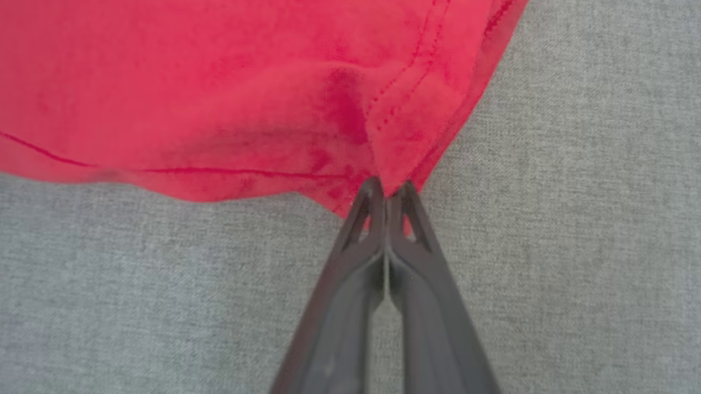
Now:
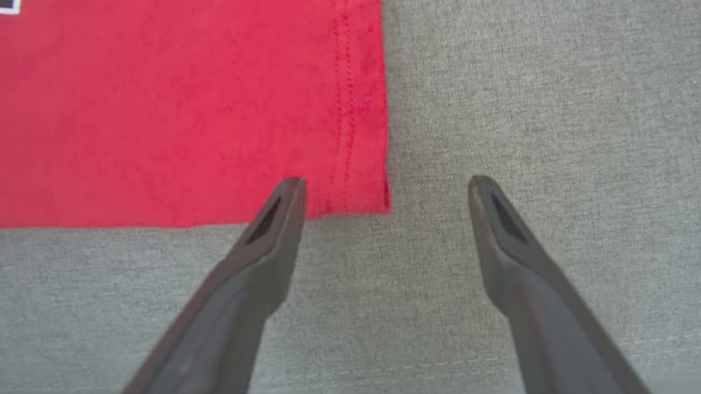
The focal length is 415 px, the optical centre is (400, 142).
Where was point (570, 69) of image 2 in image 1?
out of view
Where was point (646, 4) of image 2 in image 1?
out of view
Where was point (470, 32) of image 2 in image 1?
[609, 292]
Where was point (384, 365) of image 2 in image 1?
out of view
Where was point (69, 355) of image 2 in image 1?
out of view
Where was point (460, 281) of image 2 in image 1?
out of view
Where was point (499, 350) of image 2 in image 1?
out of view
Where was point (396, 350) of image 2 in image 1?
out of view
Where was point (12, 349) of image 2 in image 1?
out of view
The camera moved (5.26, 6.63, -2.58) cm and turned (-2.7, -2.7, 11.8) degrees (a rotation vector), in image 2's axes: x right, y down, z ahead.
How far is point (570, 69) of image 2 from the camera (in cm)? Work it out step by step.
Match in image 1: out of view, so can't triangulate
Depth by eye ≈ 15.0 cm
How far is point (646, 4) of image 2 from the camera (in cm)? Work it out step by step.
Match in image 1: out of view, so can't triangulate
Depth by eye ≈ 15.1 cm
